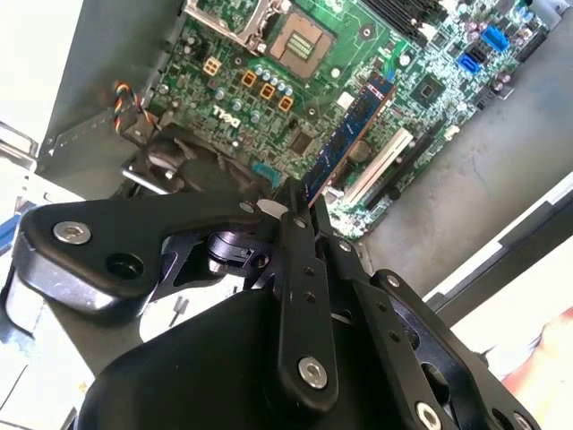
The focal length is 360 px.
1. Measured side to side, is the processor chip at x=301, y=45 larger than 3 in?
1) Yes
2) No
2)
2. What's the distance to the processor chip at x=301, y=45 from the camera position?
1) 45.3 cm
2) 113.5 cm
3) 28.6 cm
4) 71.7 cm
3)
